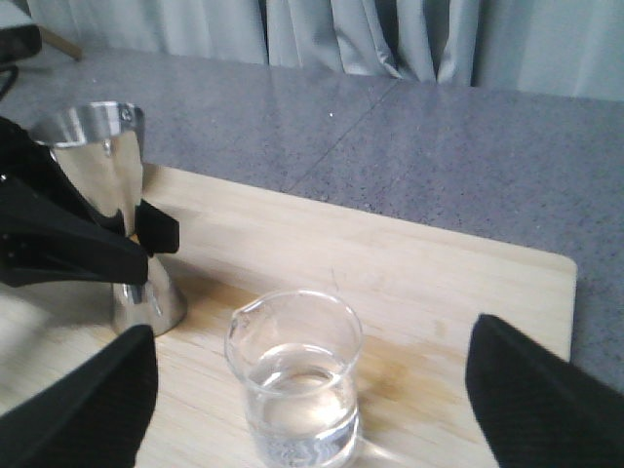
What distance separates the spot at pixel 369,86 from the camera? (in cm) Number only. 59.8
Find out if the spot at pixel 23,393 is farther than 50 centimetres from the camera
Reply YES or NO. NO
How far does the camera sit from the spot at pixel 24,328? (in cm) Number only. 26.3
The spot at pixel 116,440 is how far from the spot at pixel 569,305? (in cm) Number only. 23.6
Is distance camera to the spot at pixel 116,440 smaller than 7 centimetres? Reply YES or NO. NO
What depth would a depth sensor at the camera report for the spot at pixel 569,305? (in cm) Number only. 25.5
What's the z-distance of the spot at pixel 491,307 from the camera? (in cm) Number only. 25.6
